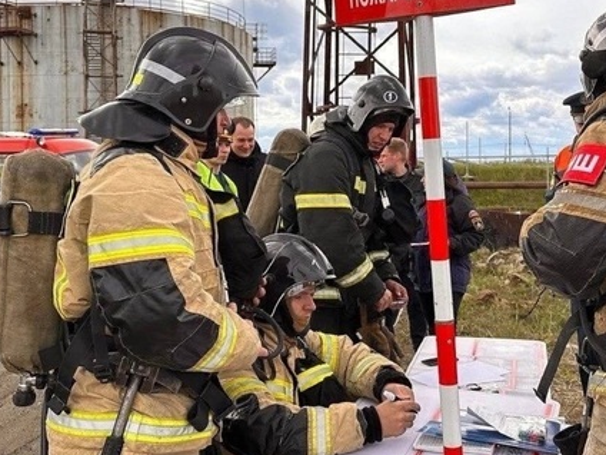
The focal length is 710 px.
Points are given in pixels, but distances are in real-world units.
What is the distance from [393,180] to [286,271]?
2.24m

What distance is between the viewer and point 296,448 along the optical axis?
2543 millimetres

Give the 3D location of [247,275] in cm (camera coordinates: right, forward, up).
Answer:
(-20, 269, -17)

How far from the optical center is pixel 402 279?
5392mm

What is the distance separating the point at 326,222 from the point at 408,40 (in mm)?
11114

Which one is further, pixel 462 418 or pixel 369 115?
pixel 369 115

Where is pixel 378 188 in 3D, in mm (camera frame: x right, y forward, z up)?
(471, 4412, 247)

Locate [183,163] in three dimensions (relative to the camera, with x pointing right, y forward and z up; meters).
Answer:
(-0.38, 2.31, 0.21)

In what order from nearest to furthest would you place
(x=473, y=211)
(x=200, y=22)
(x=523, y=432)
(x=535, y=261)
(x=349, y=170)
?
(x=535, y=261) → (x=523, y=432) → (x=349, y=170) → (x=473, y=211) → (x=200, y=22)

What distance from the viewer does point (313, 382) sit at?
299 cm

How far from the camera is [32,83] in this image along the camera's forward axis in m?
24.2

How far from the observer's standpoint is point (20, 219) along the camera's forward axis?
245 cm

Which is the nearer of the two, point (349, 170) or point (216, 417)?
point (216, 417)

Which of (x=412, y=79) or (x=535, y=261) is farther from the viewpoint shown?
(x=412, y=79)

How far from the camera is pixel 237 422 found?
265 cm

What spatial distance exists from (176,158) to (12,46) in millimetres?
24548

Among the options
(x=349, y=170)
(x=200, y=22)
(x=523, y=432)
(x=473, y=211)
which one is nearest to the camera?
(x=523, y=432)

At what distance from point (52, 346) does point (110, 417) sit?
41 centimetres

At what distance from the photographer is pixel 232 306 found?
253cm

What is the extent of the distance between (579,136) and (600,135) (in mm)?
144

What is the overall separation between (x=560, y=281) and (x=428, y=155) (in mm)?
578

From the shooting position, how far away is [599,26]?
2.21m

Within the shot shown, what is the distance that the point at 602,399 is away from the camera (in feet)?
6.90
